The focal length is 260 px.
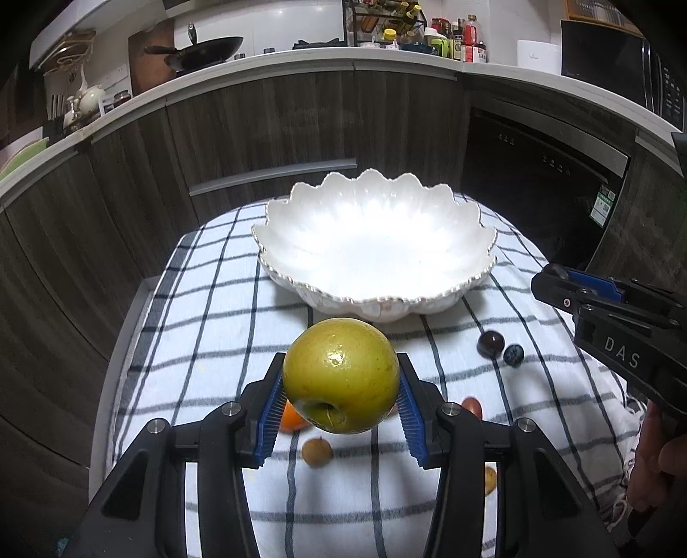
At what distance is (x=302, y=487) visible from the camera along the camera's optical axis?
156 millimetres

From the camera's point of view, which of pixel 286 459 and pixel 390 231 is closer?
pixel 286 459

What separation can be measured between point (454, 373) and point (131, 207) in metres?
1.093

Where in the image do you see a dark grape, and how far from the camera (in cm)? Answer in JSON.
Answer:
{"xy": [490, 344], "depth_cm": 22.0}

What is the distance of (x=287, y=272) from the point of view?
0.944 ft

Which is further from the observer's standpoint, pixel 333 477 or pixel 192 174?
pixel 192 174

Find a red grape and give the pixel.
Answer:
[472,407]

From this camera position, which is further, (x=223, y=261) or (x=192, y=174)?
(x=192, y=174)

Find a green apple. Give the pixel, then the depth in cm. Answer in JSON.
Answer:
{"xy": [341, 374], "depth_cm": 8.3}

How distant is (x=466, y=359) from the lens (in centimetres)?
23.0

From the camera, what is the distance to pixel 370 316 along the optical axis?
228 mm

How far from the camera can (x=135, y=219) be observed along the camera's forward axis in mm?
762

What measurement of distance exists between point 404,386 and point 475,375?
169 mm

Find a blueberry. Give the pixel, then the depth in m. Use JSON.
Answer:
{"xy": [513, 355], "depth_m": 0.213}

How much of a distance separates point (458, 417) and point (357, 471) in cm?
14.0

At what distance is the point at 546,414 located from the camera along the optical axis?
0.171 meters

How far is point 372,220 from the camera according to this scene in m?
0.394

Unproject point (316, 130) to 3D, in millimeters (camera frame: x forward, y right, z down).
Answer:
(715, -75, -507)

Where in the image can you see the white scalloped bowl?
(373,296)

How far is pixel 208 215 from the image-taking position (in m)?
0.844

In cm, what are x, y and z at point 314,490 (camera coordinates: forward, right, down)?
(15.4, -1.9, 14.6)

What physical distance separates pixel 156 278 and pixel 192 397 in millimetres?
1039

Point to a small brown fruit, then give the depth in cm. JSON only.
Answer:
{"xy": [317, 451], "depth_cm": 16.4}
